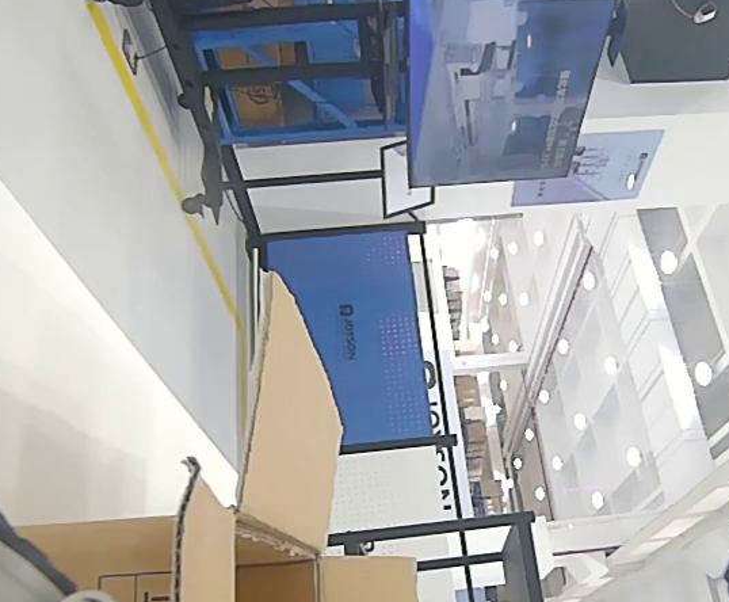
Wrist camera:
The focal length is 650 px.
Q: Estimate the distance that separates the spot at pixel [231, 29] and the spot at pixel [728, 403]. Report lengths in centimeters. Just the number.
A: 463.3
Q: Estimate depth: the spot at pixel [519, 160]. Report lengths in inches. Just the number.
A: 126.5
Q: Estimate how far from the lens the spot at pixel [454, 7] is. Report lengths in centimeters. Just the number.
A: 264.5
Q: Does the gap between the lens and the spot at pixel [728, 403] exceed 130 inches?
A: yep
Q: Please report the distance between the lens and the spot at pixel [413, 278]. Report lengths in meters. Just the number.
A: 3.954
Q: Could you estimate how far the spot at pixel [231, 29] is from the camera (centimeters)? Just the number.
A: 276.0
